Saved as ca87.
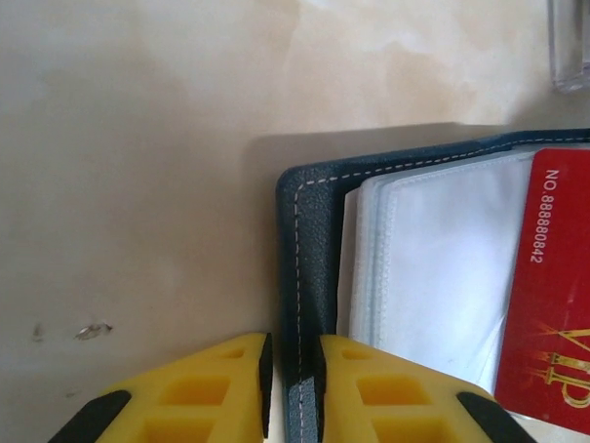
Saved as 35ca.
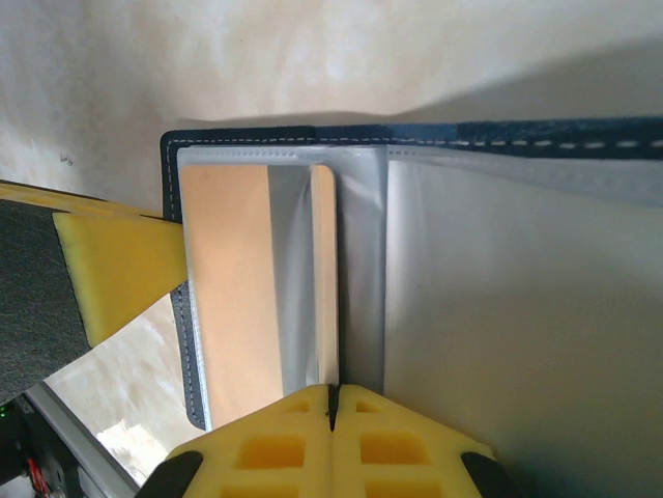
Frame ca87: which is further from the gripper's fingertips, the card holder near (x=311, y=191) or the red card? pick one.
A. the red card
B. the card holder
A.
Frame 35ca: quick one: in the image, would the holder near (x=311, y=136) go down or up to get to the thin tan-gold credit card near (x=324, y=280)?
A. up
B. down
B.
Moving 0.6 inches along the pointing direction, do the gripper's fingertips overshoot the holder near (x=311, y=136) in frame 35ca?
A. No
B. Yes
A.
